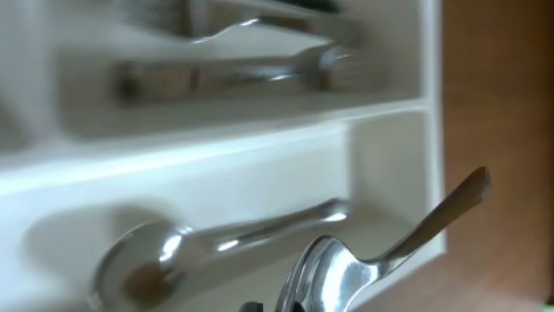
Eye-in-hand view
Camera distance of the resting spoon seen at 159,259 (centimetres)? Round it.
21 centimetres.
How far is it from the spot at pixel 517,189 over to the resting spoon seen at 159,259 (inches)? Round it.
21 inches.
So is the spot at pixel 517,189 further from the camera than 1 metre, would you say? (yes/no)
No.
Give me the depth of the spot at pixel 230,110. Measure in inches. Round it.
9 inches.
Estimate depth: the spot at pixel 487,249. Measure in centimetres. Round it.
51 centimetres.
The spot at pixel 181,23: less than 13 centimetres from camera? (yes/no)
No.
